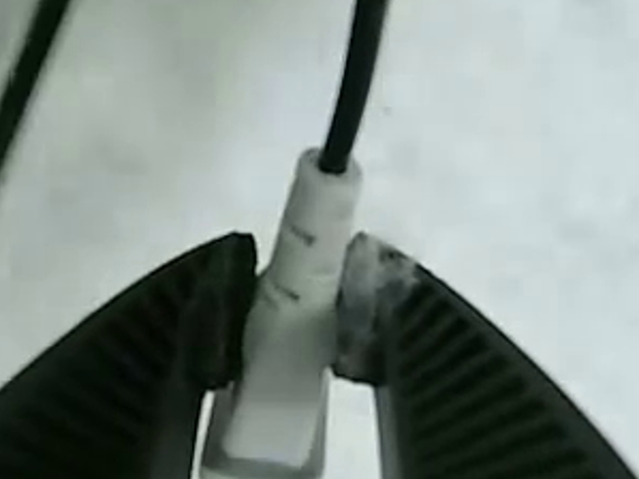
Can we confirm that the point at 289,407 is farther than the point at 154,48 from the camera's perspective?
No

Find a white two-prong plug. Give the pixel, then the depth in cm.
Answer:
(272, 398), 12.7 cm

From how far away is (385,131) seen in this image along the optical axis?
0.165 meters

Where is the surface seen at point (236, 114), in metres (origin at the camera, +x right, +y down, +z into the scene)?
(-0.014, -0.021, 0.161)

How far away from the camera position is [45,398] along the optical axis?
100mm

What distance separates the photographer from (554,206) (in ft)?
0.566

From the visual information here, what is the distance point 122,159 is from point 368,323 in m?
0.061

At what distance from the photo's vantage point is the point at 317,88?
161 millimetres

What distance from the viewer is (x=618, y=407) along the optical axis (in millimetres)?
190

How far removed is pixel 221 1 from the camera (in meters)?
0.154

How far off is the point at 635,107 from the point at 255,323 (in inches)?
3.23

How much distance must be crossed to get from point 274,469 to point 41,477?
0.044 metres

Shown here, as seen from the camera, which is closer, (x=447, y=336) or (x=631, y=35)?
(x=447, y=336)

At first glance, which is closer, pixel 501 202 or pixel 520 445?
pixel 520 445

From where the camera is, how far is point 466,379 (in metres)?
0.107

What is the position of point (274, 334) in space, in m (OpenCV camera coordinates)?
(-0.006, 0.012, 0.124)

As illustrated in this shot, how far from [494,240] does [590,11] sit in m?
0.043

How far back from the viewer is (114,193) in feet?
0.541
